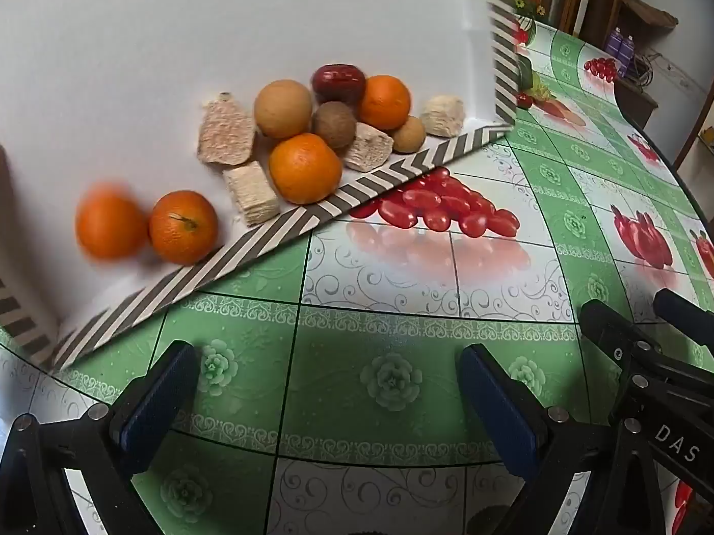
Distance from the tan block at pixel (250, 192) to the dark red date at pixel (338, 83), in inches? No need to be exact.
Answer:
Approximately 3 inches.
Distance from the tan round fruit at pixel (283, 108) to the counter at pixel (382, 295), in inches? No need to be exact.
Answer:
Approximately 3 inches.
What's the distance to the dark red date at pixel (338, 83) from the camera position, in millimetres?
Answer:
The dark red date at pixel (338, 83) sits about 131 millimetres away.
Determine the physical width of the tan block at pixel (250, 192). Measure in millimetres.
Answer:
Something like 16 millimetres.
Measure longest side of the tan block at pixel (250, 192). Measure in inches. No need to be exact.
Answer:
1 inch end to end.
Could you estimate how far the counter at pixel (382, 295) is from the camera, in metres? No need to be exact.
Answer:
Depth: 0.13 metres.
